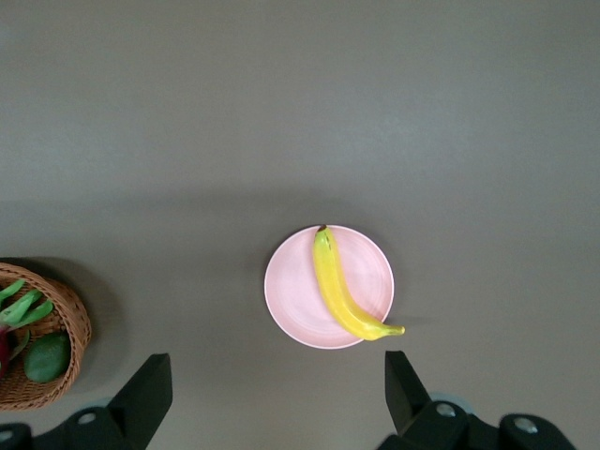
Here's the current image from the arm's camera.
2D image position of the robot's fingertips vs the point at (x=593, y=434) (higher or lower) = higher
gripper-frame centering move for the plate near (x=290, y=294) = left 0.5 cm; down 9.5 cm
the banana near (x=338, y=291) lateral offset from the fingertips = right 6.8 cm
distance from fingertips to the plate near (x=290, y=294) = 41.2 cm
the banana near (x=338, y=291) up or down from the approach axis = down
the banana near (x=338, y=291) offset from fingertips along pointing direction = 36.3 cm
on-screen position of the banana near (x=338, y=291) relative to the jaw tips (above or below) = above
